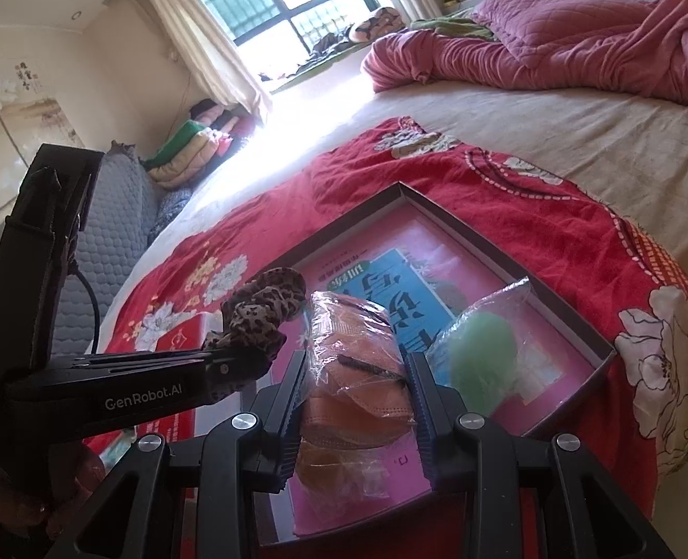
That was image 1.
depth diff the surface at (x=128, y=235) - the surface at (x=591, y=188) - 103.7 cm
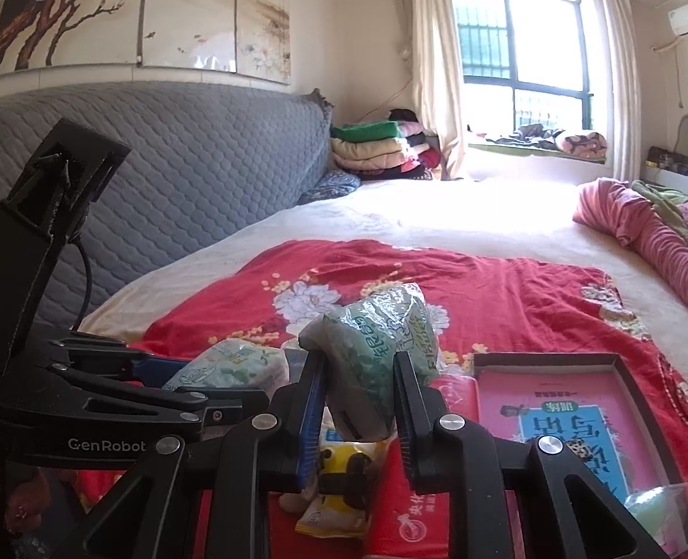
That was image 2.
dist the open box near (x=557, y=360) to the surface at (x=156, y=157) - 103.7 cm
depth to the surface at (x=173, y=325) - 50.5 cm
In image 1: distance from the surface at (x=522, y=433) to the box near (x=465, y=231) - 16.6 cm
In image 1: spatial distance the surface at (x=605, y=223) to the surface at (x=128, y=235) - 163.8 cm
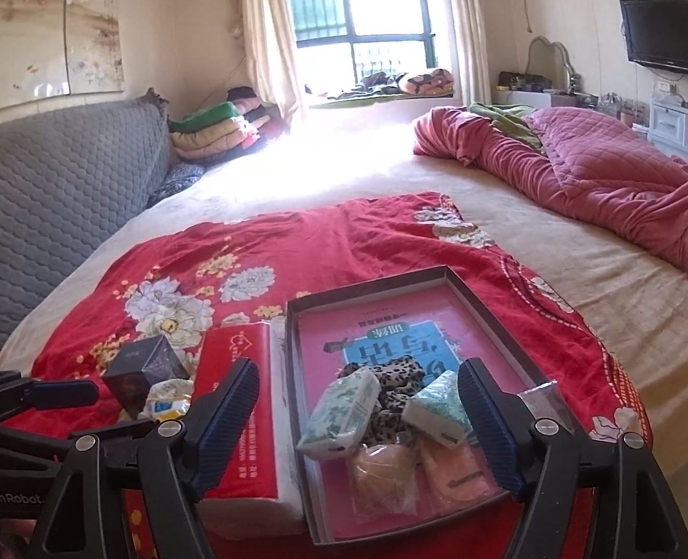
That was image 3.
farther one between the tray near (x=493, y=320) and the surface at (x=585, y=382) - The tray near (x=493, y=320)
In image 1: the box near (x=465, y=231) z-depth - 25.3 cm
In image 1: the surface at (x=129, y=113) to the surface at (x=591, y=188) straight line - 314.3 cm
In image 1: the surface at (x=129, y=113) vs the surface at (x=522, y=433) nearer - The surface at (x=522, y=433)
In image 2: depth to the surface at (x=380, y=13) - 226.7 cm
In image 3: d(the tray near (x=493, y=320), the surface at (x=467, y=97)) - 297.8 cm
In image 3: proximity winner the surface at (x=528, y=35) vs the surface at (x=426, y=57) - The surface at (x=528, y=35)
